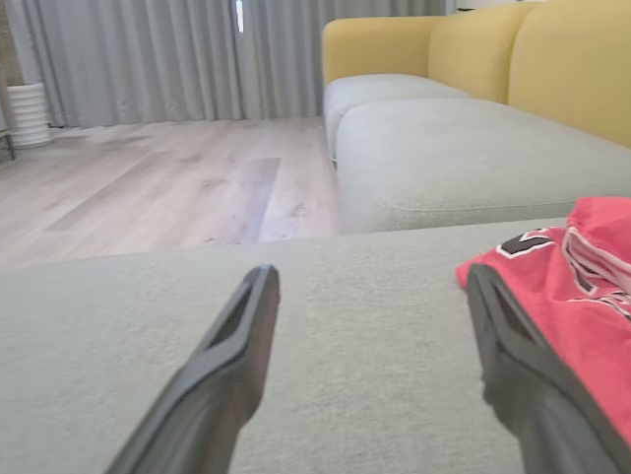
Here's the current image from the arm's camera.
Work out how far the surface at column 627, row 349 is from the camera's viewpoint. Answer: 0.218 metres.
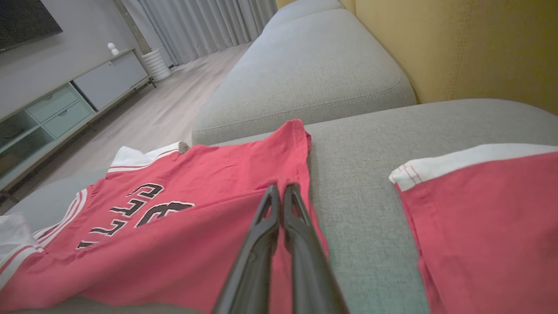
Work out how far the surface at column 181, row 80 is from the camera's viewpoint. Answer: 2.588 metres.
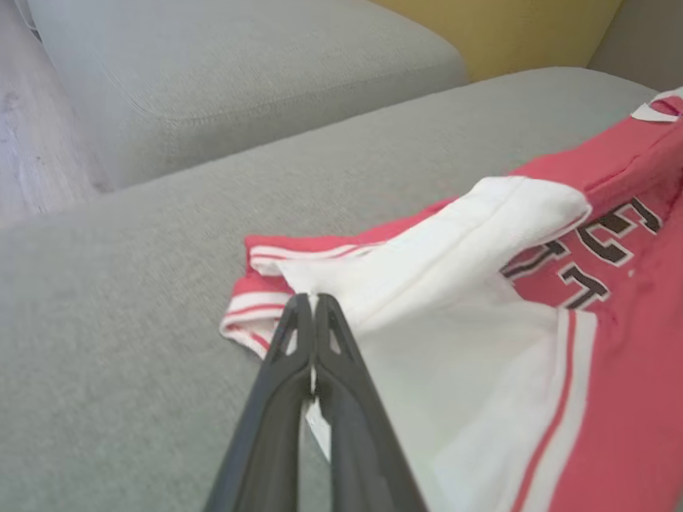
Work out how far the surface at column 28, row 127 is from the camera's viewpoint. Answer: 0.940 metres.
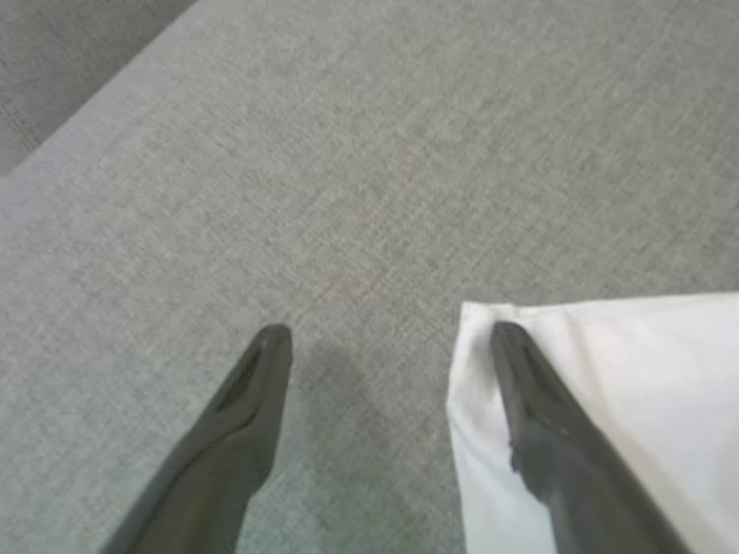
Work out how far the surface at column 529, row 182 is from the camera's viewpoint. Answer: 0.119 metres.
